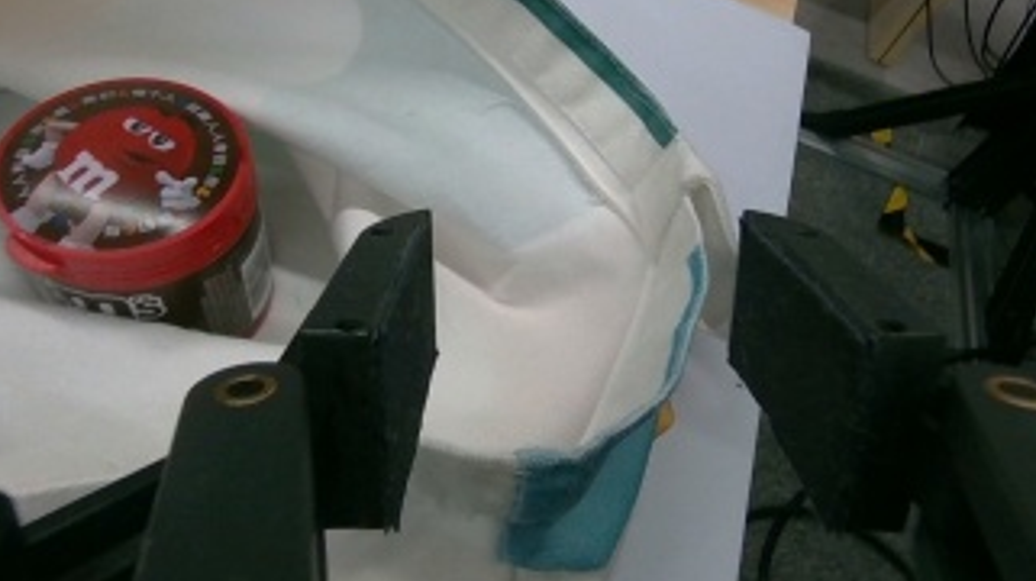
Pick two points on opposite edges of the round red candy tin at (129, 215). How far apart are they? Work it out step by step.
Actual size ~ 6.9 cm
Edges: (129, 79), (129, 314)
Size in pixels = 314 - 79 = 235 px
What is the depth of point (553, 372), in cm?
20.1
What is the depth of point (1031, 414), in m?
0.06
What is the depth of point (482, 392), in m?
0.20
